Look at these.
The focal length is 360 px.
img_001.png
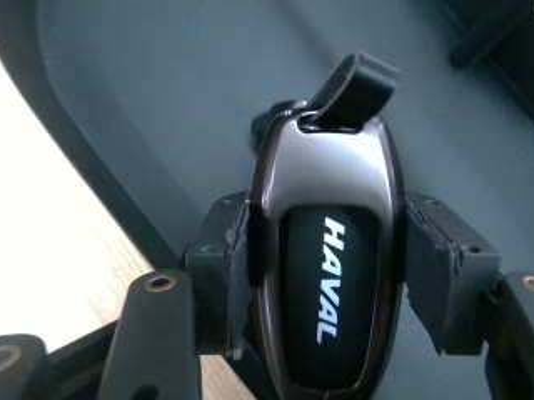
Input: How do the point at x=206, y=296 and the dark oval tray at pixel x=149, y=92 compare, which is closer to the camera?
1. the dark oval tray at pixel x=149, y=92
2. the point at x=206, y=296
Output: 2
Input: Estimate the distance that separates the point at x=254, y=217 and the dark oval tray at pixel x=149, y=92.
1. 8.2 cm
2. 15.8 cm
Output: 1
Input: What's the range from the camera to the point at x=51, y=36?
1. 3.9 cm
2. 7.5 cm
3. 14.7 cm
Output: 3
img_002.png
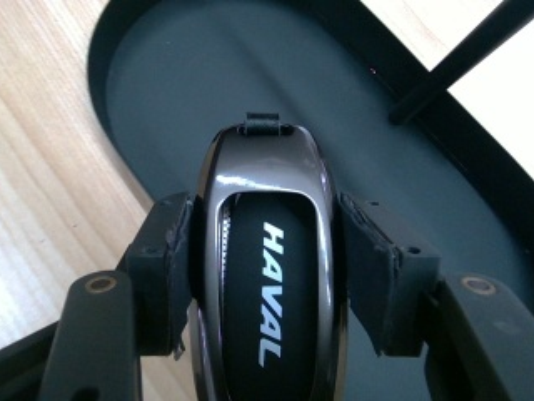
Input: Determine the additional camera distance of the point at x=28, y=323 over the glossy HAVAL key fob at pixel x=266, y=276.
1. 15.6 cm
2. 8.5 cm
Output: 2
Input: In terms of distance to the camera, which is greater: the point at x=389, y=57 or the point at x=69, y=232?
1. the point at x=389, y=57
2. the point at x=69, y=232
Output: 1
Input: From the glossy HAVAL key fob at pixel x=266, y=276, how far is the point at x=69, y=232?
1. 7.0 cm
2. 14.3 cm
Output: 2
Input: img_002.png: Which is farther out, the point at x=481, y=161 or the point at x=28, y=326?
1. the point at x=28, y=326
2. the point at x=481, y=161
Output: 2
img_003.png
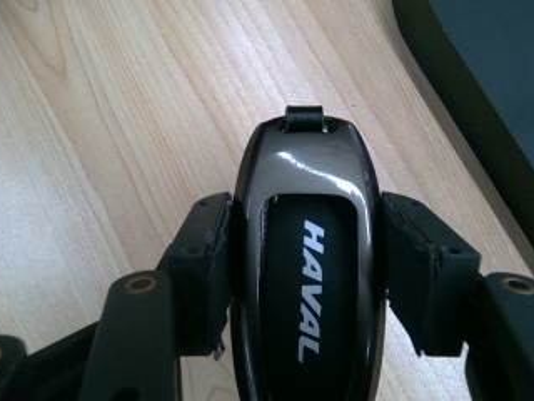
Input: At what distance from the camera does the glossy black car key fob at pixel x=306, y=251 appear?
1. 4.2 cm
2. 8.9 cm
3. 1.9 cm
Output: 2
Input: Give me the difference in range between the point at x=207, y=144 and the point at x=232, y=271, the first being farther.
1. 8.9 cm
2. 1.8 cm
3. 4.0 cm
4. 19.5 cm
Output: 1
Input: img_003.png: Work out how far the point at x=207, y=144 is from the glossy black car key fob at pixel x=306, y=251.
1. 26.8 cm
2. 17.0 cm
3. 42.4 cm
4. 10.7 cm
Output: 4
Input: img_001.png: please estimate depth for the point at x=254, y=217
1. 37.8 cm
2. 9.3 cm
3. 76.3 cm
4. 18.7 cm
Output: 2
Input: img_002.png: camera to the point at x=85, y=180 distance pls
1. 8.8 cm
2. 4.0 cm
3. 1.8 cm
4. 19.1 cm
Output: 4
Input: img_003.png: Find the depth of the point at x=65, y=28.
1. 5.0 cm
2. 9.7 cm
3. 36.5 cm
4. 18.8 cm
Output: 4
